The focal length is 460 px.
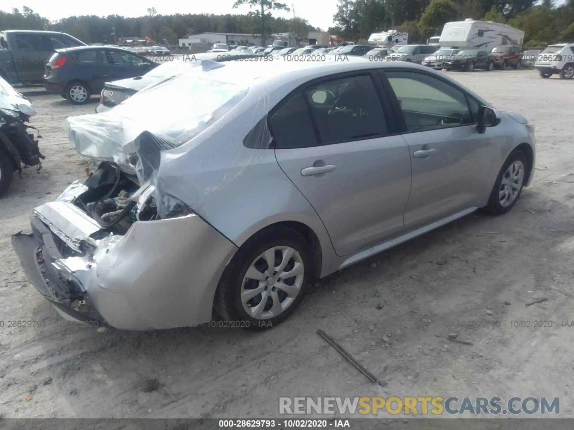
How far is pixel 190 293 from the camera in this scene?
2674 millimetres

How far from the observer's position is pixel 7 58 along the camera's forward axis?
14.0 m

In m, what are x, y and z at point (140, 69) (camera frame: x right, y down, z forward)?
(-4.46, -4.45, 13.90)

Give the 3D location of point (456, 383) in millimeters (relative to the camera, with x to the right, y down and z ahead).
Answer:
(1000, 993, 2689)

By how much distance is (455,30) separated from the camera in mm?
31219

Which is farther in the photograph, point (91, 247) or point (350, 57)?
point (350, 57)

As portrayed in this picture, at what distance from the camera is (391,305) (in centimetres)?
344

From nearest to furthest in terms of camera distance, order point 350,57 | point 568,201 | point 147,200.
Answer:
point 147,200 < point 350,57 < point 568,201

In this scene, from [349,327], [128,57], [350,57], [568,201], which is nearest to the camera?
[349,327]

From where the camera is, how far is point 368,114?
346 cm

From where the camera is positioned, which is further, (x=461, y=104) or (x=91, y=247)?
(x=461, y=104)

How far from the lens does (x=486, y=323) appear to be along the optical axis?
127 inches

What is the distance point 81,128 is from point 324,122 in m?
1.72

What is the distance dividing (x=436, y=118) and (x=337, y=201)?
4.80 ft

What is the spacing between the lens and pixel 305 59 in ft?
12.7

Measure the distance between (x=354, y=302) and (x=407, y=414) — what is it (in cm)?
108

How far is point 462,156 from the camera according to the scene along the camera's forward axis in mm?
4055

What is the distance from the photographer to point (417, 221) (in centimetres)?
389

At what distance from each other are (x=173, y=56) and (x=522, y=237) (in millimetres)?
20577

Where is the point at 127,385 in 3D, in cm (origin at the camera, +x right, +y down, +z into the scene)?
(-94, 100, 269)

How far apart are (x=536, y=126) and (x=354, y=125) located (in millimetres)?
8414

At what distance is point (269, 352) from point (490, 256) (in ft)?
7.80
